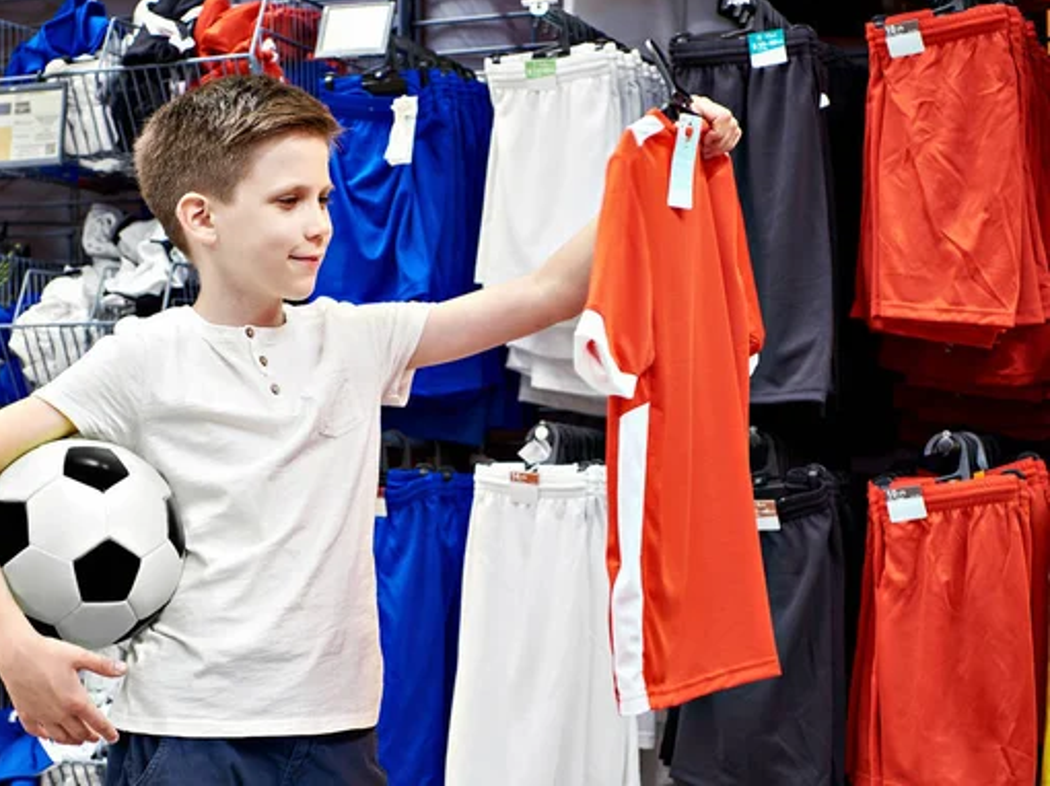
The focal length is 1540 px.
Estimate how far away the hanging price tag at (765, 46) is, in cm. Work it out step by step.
Endpoints: (748, 51), (786, 46)
Physical size ≈ 7.9 cm
Size in pixels = √((786 − 748)² + (51 − 46)²) = 38 px
Distance from the camera = focal length × physical size ÷ size in pixels = 1540 × 7.9 ÷ 38 = 320.2 cm
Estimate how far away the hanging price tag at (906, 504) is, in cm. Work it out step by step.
Endpoints: (885, 504), (925, 504)
Physical size ≈ 7.7 cm
Size in pixels = 925 − 885 = 40 px
Distance from the camera = focal length × physical size ÷ size in pixels = 1540 × 7.7 ÷ 40 = 296.4 cm
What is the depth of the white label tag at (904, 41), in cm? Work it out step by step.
Endpoints: (885, 42), (922, 36)
Physical size ≈ 7.5 cm
Size in pixels = √((922 − 885)² + (42 − 36)²) = 37 px
Distance from the camera = focal length × physical size ÷ size in pixels = 1540 × 7.5 ÷ 37 = 312.2 cm
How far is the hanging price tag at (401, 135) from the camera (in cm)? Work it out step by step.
Endpoints: (405, 95), (396, 166)
Physical size ≈ 16.8 cm
Size in pixels = √((405 − 396)² + (166 − 95)²) = 72 px
Distance from the camera = focal length × physical size ÷ size in pixels = 1540 × 16.8 ÷ 72 = 359.3 cm
